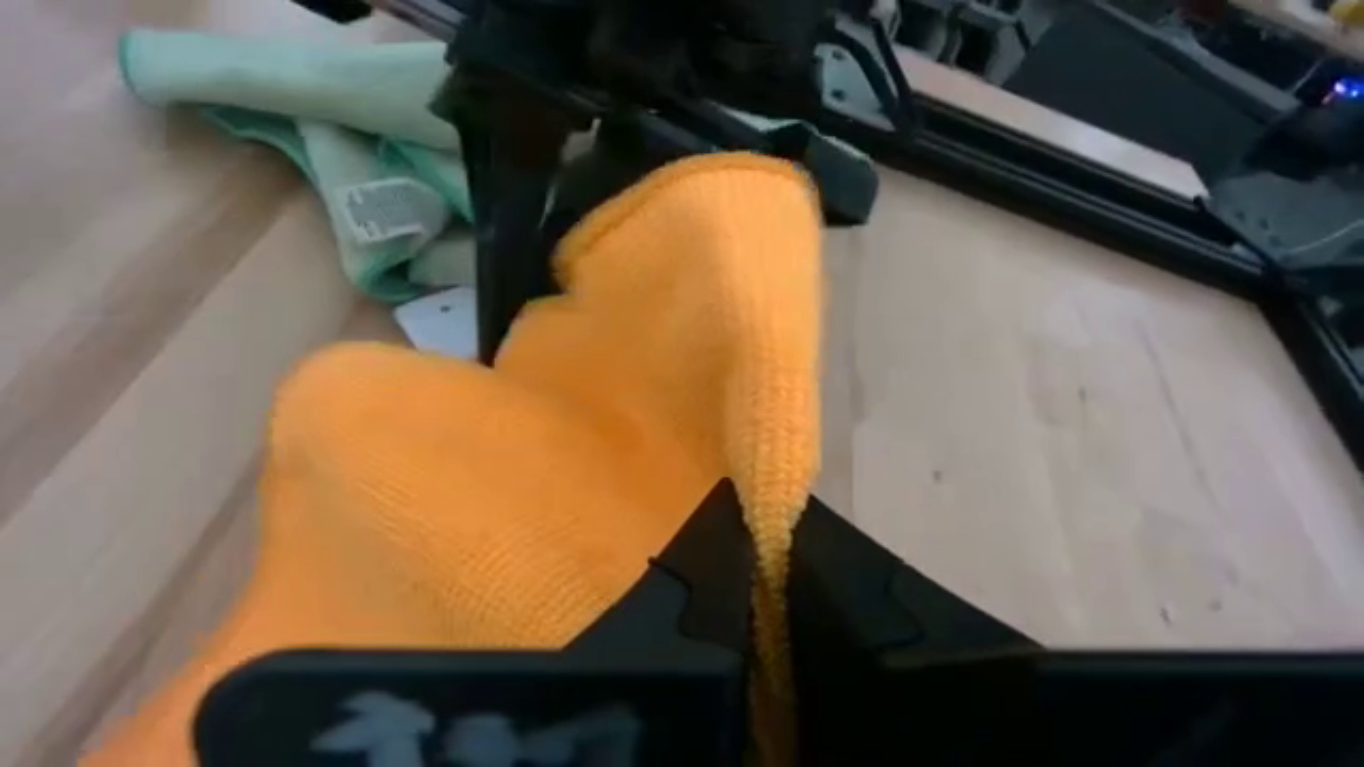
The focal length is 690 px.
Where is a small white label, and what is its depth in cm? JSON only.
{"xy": [395, 209], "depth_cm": 24.1}
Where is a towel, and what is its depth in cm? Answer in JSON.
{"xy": [314, 99], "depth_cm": 25.0}
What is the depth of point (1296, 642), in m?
0.280
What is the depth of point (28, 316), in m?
0.206
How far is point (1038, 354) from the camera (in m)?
0.350
